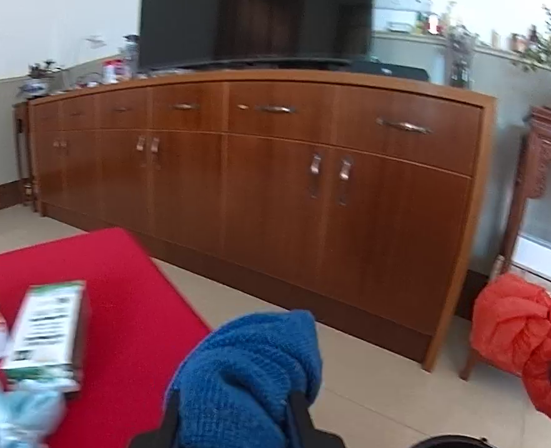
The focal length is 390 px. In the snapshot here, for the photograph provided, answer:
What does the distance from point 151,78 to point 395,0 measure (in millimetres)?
961

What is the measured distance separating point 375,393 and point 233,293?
0.633 meters

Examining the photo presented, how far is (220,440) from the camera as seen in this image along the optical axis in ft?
0.263

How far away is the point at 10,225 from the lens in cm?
198.6

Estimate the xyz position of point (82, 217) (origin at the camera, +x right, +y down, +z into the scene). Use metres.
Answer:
(-1.008, -0.067, 1.844)

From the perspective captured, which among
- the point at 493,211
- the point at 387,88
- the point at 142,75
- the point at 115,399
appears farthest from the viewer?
the point at 142,75

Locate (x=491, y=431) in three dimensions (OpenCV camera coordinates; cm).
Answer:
(58.2, 49.3, 76.8)

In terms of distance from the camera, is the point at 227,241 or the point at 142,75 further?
the point at 142,75

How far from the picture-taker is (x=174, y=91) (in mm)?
1299

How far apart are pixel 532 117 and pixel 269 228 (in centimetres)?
84.8

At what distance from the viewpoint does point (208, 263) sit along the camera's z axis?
1.408m

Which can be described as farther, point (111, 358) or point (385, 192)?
point (385, 192)

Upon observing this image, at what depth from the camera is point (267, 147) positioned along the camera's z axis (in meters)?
1.152

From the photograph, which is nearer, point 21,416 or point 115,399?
point 21,416

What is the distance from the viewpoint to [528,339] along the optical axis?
175 mm

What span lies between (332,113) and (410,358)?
0.734m

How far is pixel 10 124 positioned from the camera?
221.4cm

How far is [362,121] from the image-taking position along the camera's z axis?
978 millimetres

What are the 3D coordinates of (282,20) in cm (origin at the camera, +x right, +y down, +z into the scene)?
(4.4, -77.8, 130.8)

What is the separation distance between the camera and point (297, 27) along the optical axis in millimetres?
1282

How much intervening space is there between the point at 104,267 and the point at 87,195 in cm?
151.0

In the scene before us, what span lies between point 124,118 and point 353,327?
3.946 feet

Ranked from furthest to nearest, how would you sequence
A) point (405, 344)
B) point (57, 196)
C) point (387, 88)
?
point (57, 196), point (405, 344), point (387, 88)
